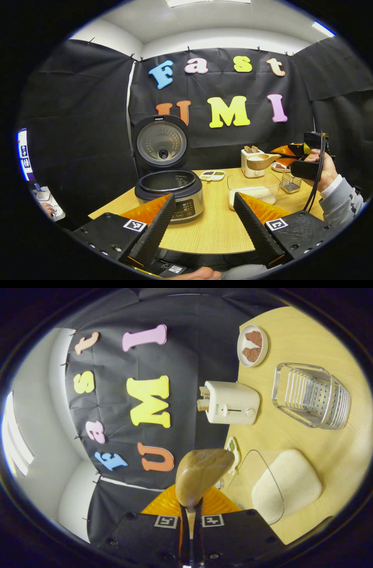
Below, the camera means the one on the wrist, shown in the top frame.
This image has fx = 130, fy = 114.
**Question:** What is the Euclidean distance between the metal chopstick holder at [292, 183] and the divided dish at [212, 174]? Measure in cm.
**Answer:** The distance is about 48.4 cm.

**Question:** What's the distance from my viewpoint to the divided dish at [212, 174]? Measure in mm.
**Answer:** 750 mm or so.

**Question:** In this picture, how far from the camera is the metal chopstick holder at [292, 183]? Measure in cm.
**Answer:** The camera is 36.7 cm from the metal chopstick holder at [292, 183].

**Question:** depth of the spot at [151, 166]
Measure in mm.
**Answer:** It's about 486 mm away.

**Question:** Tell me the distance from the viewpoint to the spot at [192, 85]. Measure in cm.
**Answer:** It's roughly 98.7 cm from the lens.

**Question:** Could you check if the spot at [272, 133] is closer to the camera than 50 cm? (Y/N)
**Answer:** N

